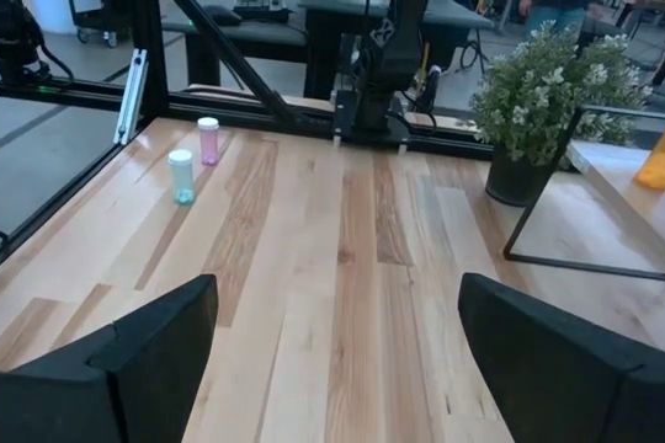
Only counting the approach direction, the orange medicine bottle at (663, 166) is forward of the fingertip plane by 20.0 cm.
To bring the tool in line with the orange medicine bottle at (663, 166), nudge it right.
